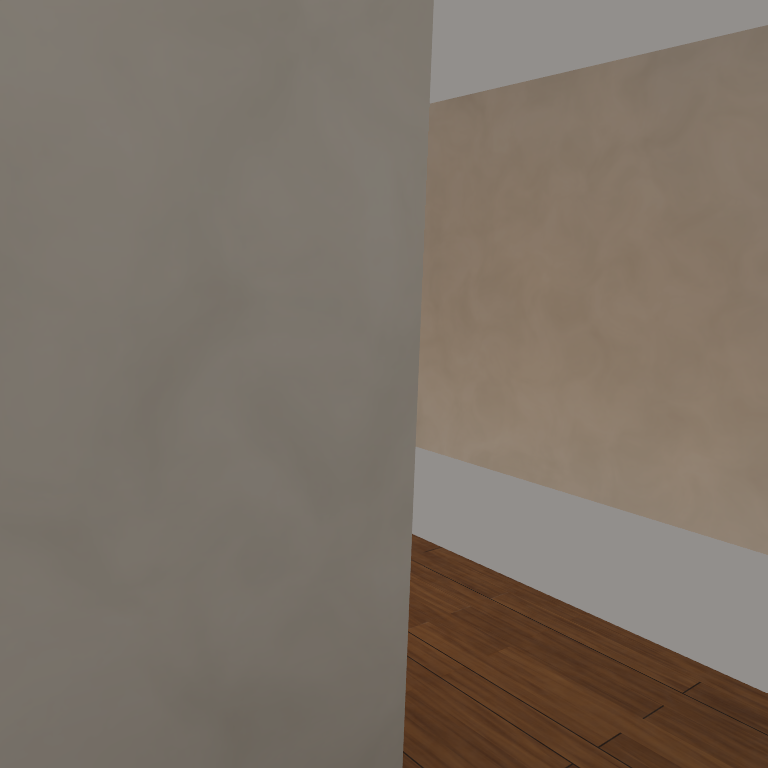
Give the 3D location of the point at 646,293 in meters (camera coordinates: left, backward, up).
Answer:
(-1.630, -4.524, 0.562)

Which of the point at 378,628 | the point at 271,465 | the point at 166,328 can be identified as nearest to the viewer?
the point at 166,328

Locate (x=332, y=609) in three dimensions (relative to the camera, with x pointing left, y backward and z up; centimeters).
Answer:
(12.2, -173.0, -53.6)

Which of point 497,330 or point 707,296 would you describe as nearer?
point 707,296

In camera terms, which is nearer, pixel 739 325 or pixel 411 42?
pixel 411 42

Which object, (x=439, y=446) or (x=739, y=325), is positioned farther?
(x=439, y=446)

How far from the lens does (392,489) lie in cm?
179.8

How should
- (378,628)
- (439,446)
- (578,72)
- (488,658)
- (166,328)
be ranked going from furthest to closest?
1. (439,446)
2. (578,72)
3. (488,658)
4. (378,628)
5. (166,328)

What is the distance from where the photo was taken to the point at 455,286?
5.82 meters

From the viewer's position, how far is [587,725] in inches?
96.43

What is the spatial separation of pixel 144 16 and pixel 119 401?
2.238 ft

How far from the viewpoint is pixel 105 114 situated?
1257 mm

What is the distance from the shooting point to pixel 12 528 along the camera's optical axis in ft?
4.12

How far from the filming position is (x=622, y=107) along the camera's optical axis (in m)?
4.56

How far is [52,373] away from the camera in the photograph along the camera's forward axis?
1.26 meters

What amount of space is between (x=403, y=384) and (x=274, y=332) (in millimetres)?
386

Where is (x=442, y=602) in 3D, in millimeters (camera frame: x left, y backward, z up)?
(-268, -3333, -1000)

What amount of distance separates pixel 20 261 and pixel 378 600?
1130 mm

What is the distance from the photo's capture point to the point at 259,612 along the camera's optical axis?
1.60m

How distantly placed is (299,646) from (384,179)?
1.09 meters

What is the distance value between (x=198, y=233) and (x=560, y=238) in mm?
3994

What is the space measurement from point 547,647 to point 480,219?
11.451 ft

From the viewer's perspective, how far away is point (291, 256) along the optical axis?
1527 millimetres
